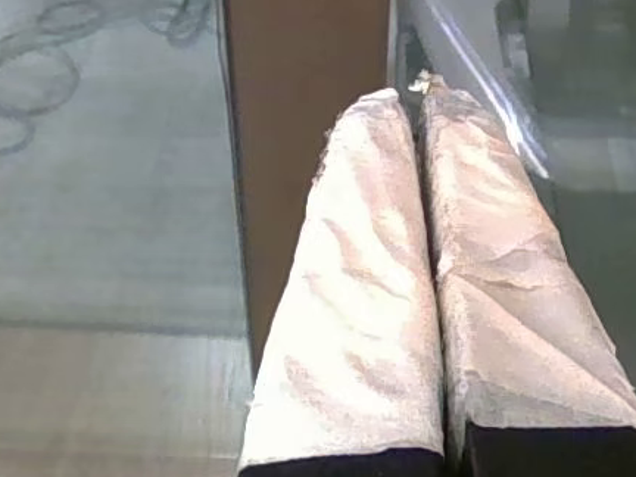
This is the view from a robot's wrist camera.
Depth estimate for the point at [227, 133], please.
598 mm
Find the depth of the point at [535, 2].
537 mm
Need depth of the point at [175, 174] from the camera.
630 mm
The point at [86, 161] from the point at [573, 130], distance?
317 mm
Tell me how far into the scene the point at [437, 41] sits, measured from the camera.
551 mm
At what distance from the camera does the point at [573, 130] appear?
616 mm
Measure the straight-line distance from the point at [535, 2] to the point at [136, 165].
273 mm
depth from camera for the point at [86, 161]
624 mm
